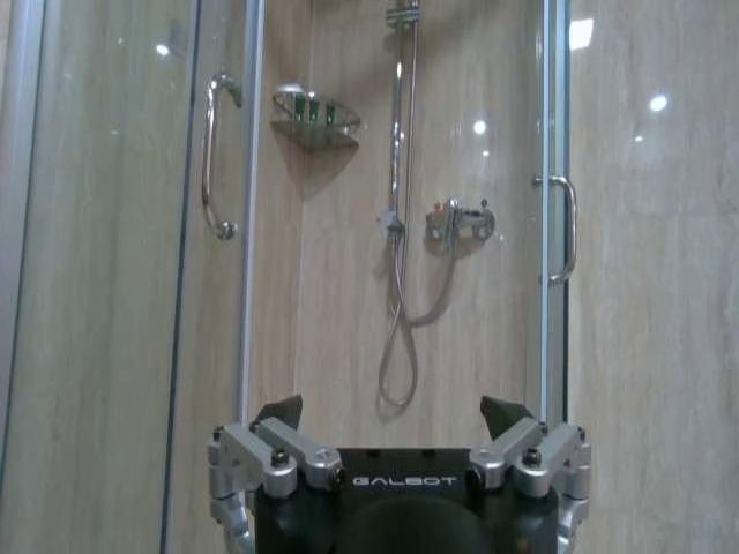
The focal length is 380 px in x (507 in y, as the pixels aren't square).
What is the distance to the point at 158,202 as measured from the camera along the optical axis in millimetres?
812

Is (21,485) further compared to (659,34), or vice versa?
(659,34)

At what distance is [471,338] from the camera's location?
3.665 feet

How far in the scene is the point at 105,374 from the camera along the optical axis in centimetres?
69.1

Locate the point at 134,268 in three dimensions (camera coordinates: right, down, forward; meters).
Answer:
(-0.485, -0.022, 0.760)

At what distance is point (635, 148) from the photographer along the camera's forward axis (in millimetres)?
1002

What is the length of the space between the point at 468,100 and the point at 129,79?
2.971 ft

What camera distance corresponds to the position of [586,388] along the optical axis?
1.01 m

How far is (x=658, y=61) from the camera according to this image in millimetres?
992

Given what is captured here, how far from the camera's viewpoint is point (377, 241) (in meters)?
1.25

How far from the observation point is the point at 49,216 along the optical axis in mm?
616

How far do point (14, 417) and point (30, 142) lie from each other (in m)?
0.34

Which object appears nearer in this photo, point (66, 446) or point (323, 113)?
point (66, 446)

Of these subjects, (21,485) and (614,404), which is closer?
(21,485)

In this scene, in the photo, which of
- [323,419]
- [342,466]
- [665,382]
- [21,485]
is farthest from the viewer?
[323,419]

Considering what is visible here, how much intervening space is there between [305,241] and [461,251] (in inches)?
21.66

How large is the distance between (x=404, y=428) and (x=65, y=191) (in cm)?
94.0

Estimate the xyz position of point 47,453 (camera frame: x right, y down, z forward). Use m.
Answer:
(-0.535, 0.211, 0.613)

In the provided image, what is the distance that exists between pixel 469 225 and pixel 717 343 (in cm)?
64.2

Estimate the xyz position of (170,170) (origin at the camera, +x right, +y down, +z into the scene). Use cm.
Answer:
(-45.0, -18.9, 83.2)

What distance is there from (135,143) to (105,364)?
0.33 meters

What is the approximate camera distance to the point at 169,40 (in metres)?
0.82

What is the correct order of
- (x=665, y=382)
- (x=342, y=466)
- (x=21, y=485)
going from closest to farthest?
1. (x=342, y=466)
2. (x=21, y=485)
3. (x=665, y=382)
